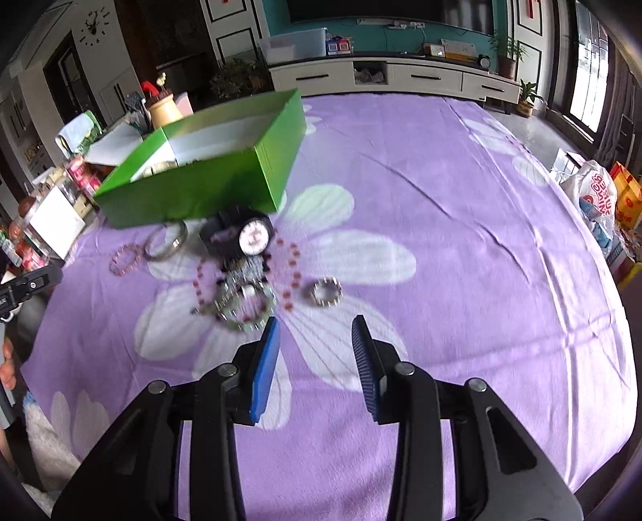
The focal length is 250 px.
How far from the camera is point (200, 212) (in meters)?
0.243

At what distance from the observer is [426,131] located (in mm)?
314

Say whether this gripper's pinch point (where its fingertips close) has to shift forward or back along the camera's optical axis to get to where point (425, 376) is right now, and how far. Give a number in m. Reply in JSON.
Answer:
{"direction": "back", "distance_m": 0.060}

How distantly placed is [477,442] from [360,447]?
0.092 meters

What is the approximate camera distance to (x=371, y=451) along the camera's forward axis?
10.8cm

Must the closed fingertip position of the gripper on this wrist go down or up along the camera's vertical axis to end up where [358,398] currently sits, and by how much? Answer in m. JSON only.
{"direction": "down", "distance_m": 0.046}

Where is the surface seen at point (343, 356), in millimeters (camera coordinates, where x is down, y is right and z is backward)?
(61, 17, -148)

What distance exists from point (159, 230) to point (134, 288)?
8.2 centimetres

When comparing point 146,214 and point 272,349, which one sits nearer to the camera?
point 272,349

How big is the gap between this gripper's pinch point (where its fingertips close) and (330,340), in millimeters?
32

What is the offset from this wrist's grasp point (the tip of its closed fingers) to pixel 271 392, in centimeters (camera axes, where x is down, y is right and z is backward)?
(4.8, -3.1, -1.0)

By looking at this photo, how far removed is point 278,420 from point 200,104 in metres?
3.551

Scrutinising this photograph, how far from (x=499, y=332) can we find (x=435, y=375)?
59 millimetres

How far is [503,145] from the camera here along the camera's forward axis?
0.279 meters

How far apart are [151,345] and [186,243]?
0.114m

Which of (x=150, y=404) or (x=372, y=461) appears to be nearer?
(x=150, y=404)

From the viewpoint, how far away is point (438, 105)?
389 mm

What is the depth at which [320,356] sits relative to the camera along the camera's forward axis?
0.494 feet

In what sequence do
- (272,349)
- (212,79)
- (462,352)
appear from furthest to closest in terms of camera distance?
(212,79)
(462,352)
(272,349)

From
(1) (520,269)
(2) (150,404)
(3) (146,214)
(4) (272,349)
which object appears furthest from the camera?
(3) (146,214)

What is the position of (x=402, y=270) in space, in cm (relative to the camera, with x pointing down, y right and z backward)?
(0.8, 6.4, -17.9)

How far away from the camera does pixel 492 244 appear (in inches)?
7.05

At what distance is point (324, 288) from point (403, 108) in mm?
402

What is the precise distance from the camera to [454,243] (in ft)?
0.613

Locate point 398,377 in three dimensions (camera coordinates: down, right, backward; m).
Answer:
(0.038, 0.027, -0.072)

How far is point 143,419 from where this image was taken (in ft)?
0.165

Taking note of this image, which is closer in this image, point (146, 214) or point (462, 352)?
point (462, 352)
